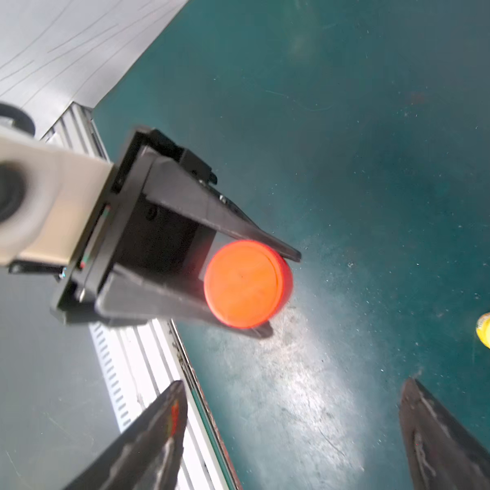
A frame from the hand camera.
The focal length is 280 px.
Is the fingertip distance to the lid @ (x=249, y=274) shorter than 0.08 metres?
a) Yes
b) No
a
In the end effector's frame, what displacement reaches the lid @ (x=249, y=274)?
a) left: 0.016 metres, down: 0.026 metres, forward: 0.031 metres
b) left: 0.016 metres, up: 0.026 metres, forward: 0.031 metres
b
